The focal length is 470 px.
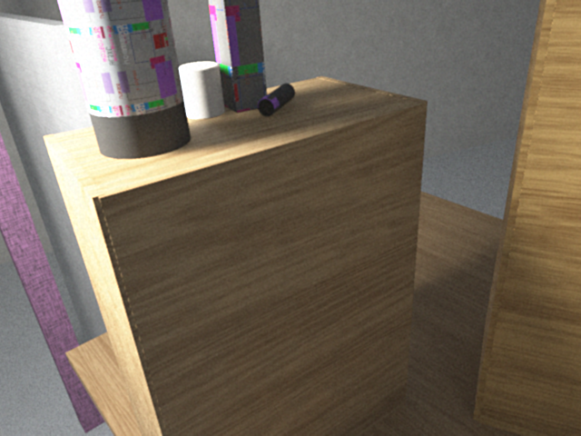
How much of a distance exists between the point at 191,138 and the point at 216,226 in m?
0.102

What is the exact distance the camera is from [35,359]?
2.066m

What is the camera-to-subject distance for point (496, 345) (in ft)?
2.149

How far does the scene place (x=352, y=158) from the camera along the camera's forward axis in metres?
0.502

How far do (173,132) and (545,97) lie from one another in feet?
1.247

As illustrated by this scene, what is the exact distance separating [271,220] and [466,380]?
0.542 meters

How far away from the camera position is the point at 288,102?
0.565 metres

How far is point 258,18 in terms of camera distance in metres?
0.515

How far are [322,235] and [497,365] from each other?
356mm

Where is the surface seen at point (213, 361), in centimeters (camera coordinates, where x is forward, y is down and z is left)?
(49.4, 15.0, 8.0)

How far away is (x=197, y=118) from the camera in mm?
532

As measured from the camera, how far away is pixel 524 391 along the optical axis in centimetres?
67.2

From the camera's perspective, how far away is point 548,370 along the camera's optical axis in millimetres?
638

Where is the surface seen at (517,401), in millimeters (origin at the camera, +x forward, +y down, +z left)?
(684, 266, -331)

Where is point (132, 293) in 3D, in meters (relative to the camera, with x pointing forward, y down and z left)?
(0.411, 0.065, 0.136)

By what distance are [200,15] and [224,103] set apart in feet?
7.684

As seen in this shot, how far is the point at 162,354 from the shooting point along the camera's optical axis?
45.3cm
